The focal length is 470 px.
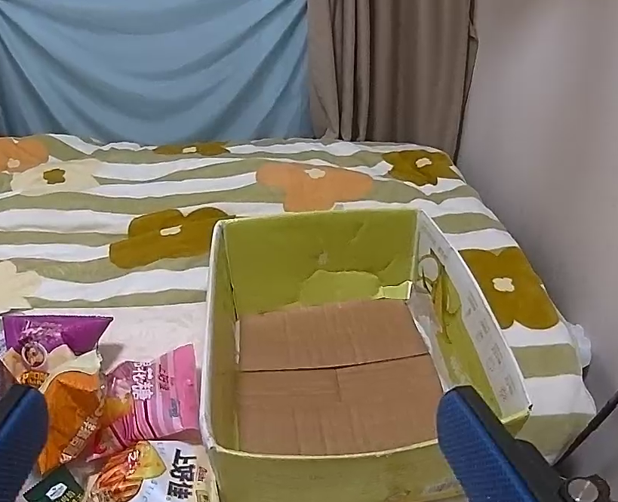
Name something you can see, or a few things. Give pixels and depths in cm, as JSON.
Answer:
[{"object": "empty green cardboard box", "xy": [336, 469], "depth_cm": 28.9}]

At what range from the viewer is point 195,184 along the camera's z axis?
117.7 cm

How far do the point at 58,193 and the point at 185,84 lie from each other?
70.1cm

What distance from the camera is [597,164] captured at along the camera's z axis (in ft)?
2.894

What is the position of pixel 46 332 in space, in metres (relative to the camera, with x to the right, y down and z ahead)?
(-0.268, 0.085, 0.417)

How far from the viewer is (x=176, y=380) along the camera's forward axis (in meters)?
0.418

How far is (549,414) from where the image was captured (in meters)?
0.666

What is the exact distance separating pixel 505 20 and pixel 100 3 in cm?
134.3

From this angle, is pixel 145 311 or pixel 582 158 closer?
pixel 145 311

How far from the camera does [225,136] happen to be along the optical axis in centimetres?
171.4

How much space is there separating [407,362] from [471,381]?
0.104 metres

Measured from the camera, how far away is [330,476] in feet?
0.969

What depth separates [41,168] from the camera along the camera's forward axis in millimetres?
1203

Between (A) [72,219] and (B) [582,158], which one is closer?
(B) [582,158]

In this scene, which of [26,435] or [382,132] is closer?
[26,435]

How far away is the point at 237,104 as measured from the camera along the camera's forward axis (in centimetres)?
165.5

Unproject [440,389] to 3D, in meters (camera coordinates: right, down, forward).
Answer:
(0.144, 0.146, 0.469)

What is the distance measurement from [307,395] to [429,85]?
4.526ft
